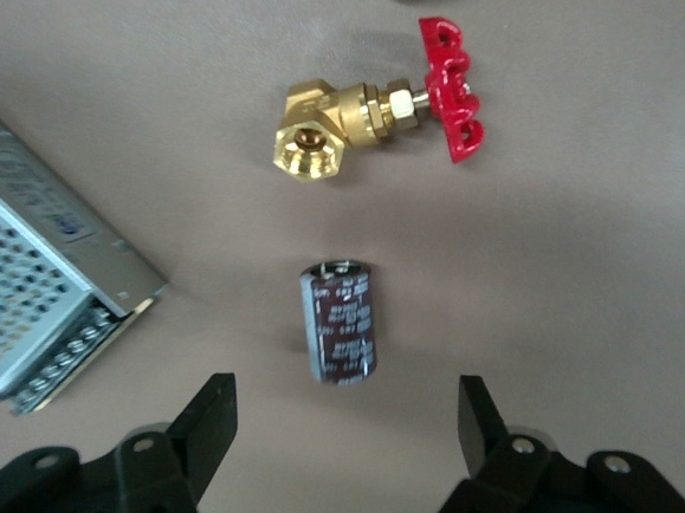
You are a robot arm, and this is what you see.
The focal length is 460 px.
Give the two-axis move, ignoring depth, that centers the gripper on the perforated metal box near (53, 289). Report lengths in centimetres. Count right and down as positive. -11.5, -4.0
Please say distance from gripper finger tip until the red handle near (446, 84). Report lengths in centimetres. 11.6
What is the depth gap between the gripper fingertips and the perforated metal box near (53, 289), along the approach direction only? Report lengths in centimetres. 1.6
